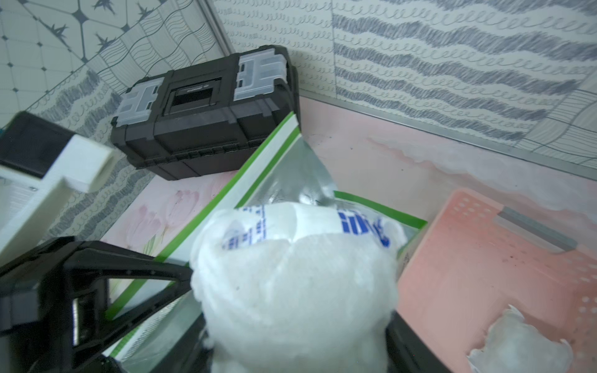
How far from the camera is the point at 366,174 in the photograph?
1.541 feet

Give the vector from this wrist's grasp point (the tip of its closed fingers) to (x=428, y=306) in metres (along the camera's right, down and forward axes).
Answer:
(0.216, 0.138, 0.245)

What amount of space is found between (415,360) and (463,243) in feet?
1.31

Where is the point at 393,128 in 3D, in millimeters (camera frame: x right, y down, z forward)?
(238, -121, 507)

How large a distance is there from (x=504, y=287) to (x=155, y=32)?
885 millimetres

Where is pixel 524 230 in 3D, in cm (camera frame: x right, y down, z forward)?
(32.5, 6.4, 29.6)

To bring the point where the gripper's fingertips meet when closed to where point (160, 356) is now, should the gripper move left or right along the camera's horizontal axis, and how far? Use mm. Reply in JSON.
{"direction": "left", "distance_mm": 43}

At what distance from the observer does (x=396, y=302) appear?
0.07 metres

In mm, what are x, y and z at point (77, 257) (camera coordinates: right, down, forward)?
(-137, 44, 131)

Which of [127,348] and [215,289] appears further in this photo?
[127,348]

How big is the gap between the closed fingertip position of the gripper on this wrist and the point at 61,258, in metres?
0.15

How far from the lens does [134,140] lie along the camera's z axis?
43.6cm

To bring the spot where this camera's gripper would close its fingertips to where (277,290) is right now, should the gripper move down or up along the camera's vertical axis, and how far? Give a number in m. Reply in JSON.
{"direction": "up", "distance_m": 0.020}

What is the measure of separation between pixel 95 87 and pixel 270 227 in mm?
643

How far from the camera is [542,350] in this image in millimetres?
270

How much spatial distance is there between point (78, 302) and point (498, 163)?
24.57 inches

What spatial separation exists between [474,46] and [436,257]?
1.115 feet

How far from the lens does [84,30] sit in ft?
1.43

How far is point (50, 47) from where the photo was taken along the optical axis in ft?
1.34

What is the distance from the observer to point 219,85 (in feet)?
1.40

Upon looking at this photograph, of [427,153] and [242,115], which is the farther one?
[427,153]

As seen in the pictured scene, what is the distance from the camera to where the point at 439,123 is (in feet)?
1.61

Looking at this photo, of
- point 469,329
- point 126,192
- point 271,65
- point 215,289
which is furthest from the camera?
point 126,192

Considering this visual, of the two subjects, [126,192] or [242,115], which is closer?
[242,115]

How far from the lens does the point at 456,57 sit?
37.5 cm

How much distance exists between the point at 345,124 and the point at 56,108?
2.113 ft

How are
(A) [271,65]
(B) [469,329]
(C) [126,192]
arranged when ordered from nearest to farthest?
1. (B) [469,329]
2. (A) [271,65]
3. (C) [126,192]
